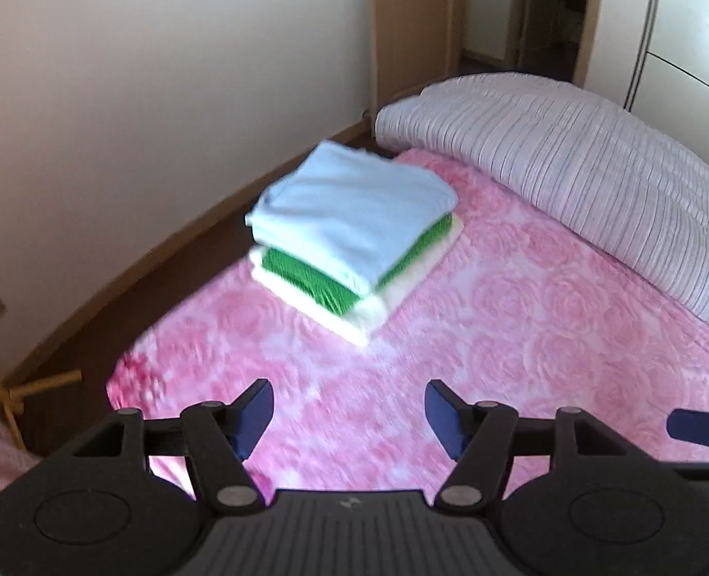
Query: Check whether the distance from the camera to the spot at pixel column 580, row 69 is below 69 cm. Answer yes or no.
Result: No
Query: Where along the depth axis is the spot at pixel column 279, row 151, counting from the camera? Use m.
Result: 1.571 m
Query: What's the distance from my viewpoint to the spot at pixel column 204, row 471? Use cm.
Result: 6.7 cm
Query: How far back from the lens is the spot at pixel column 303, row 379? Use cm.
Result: 50.9 cm
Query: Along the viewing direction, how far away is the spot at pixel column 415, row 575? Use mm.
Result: 42 mm
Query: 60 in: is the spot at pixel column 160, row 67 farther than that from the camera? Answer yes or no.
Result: No
